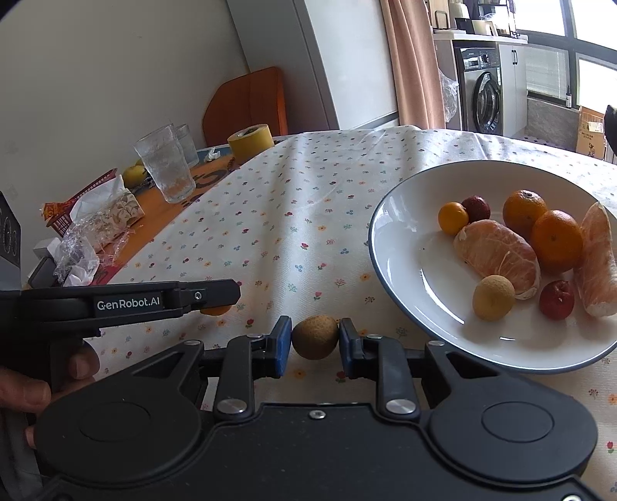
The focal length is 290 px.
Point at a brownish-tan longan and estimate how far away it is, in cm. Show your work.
Location: (314, 337)
Endpoints: (315, 360), (316, 315)
Size in the image = √((316 - 315)² + (360 - 315)²) = 45 px
True size ≈ 2.1 cm
Distance = focal length · true size / size in the image = 290 · 2.1 / 45 = 13.5 cm
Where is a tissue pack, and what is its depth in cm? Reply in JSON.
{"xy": [115, 212], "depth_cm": 40.3}
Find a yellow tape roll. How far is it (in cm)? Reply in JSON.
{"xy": [250, 142], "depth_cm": 46.9}
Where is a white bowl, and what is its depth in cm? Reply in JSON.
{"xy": [401, 239], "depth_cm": 20.2}
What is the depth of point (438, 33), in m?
1.039
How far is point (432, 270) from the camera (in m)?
0.193
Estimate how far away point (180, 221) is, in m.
0.353
